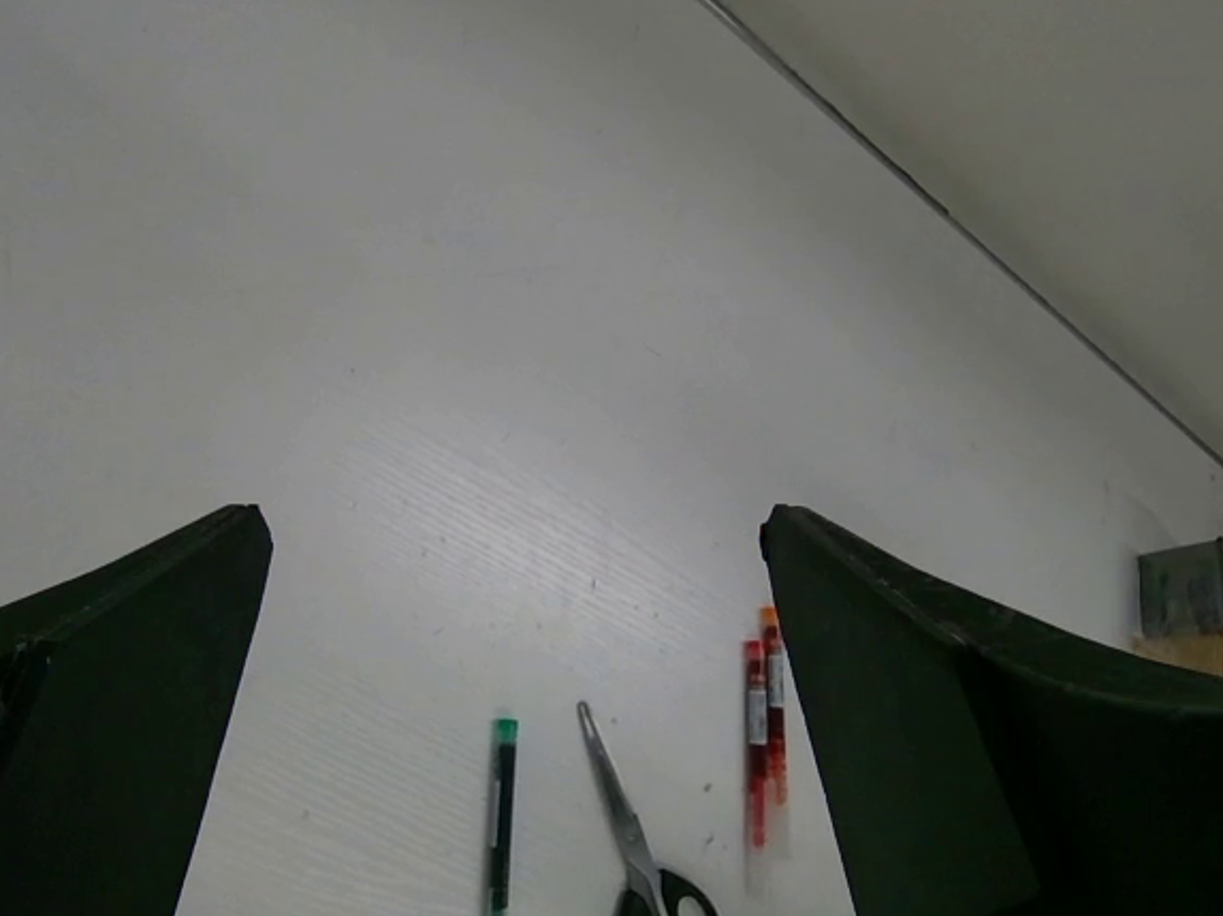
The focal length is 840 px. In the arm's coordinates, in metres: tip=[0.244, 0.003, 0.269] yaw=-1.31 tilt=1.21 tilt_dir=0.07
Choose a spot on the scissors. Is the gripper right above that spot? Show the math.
Scissors: at (643, 893)
Going straight down, the gripper lands at: (276, 608)
Gap right in the image ≈ 0.192 m
Gap up in the image ≈ -0.139 m
Image right, in the arm's axes = (cos(yaw), sin(yaw)) = (cos(-1.31), sin(-1.31)) = (0.258, -0.966)
Image up, in the arm's axes = (-sin(yaw), cos(yaw)) = (0.966, 0.258)
Move = gap right · image right + gap up · image up = 0.192 · (0.258, -0.966) + (-0.139) · (0.966, 0.258) = (-0.085, -0.221) m
Target = tip + move = (0.244, 0.003) + (-0.085, -0.221) = (0.159, -0.218) m
Length of the move = √((-0.085)² + (-0.221)²) = 0.237 m
Lined up (within 0.02 m)? 0.237 ≥ 0.02, so no
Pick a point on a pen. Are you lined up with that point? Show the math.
Pen: at (506, 729)
Going straight down, the gripper lands at: (276, 608)
Gap right in the image ≈ 0.114 m
Gap up in the image ≈ -0.056 m
Image right, in the arm's axes = (cos(yaw), sin(yaw)) = (cos(-1.31), sin(-1.31)) = (0.258, -0.966)
Image up, in the arm's axes = (-sin(yaw), cos(yaw)) = (0.966, 0.258)
Move = gap right · image right + gap up · image up = 0.114 · (0.258, -0.966) + (-0.056) · (0.966, 0.258) = (-0.025, -0.125) m
Target = tip + move = (0.244, 0.003) + (-0.025, -0.125) = (0.219, -0.122) m
Length of the move = √((-0.025)² + (-0.125)²) = 0.127 m
Lined up (within 0.02 m)? 0.127 ≥ 0.02, so no
